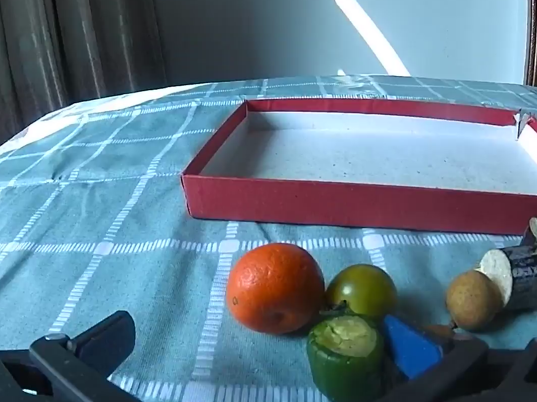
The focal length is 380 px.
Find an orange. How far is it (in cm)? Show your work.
Position in the image: (274, 289)
Opposite edges: (228, 282), (323, 293)
Size in the image = sqrt((323 - 228)**2 + (293 - 282)**2) = 96 px
Physical size ~ 4.2 cm
Depth = focal length * physical size / size in the image = 380 * 4.2 / 96 = 16.6 cm
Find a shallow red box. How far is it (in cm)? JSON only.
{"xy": [400, 164], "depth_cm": 30.8}
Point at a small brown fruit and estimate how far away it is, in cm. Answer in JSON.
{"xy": [473, 300], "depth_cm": 15.1}
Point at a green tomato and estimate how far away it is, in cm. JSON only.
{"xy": [364, 287], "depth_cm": 15.8}
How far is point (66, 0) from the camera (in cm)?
78.2
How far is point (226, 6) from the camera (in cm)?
107.8
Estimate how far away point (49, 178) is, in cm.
34.9
